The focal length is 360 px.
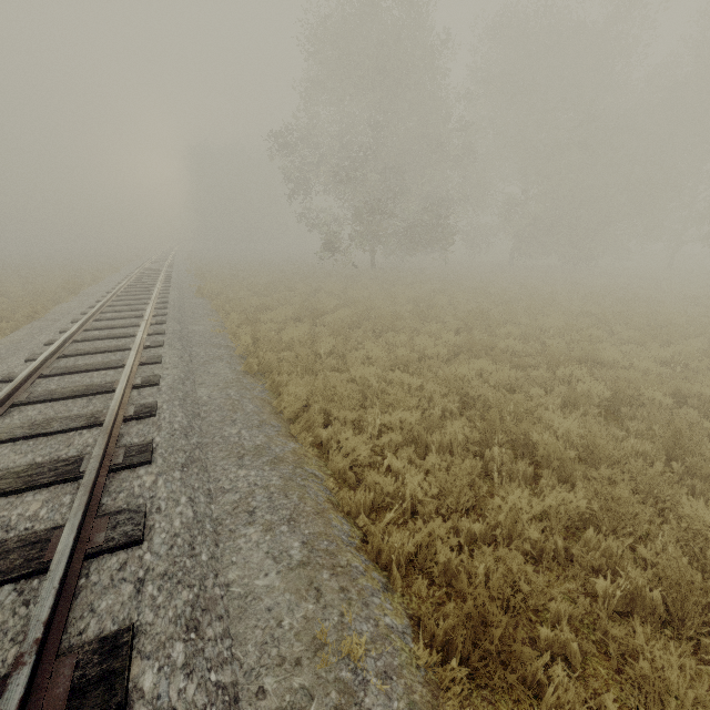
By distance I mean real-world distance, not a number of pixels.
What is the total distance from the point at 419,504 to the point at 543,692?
6.21 feet

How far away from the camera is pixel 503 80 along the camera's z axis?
2469 centimetres

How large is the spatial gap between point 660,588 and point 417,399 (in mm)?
3774

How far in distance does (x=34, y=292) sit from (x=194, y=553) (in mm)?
19560

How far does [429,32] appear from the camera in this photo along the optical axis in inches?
837

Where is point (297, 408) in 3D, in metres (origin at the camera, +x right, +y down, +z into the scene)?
(-0.98, 0.92, 6.08)

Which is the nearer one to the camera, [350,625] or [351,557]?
[350,625]

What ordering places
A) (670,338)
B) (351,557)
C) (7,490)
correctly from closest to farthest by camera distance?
(351,557), (7,490), (670,338)

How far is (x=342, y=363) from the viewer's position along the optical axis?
8195 millimetres

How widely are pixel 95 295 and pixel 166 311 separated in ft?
19.7

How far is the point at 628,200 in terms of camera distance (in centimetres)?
2630

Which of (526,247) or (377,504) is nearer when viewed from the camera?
(377,504)

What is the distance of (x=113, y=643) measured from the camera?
2211 mm

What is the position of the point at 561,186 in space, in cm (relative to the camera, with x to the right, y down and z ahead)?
(1474, -1198, 2530)

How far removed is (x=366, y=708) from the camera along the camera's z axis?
2.09 m

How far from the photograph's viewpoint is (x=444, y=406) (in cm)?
641

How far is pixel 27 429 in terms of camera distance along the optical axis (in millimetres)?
4613

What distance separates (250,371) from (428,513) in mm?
4855

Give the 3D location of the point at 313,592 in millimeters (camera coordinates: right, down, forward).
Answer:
(-324, 1851, 2762)

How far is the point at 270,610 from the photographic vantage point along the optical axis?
2617 mm

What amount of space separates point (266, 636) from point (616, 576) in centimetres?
319

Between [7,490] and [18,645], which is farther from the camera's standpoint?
[7,490]

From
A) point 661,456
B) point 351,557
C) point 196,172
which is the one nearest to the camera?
point 351,557
